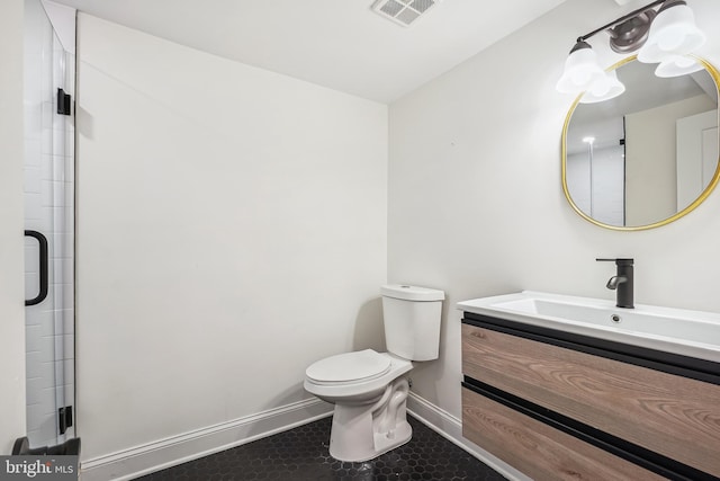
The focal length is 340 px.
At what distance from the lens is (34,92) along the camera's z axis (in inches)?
52.9

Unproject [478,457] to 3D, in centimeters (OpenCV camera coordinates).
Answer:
(62, 113, 178)

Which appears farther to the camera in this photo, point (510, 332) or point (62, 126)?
point (62, 126)

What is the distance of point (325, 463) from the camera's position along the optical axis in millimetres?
1753

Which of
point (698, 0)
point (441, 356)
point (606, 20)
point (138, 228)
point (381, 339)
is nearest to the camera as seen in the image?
point (698, 0)

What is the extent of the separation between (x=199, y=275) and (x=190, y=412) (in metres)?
0.73

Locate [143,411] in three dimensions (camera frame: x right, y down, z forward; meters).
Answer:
(-1.08, 0.85, 1.70)

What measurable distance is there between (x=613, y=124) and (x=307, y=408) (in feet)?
7.19

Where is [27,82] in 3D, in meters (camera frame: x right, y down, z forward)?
(-1.26, -0.60, 1.30)

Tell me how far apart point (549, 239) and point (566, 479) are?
36.6 inches

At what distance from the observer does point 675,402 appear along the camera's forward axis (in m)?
0.82

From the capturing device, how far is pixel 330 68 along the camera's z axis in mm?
2064

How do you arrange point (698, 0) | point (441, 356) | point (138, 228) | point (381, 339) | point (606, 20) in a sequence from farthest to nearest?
point (381, 339) → point (441, 356) → point (138, 228) → point (606, 20) → point (698, 0)

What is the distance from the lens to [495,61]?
1794 millimetres

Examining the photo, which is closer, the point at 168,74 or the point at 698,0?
the point at 698,0

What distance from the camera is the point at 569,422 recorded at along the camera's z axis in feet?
3.37

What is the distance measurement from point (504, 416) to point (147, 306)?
168cm

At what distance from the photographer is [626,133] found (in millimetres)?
1340

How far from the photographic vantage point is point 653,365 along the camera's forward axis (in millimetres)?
859

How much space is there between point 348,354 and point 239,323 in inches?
26.2

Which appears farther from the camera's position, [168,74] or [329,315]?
[329,315]

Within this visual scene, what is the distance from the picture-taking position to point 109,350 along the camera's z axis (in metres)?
1.63

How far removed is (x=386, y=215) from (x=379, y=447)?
148 cm
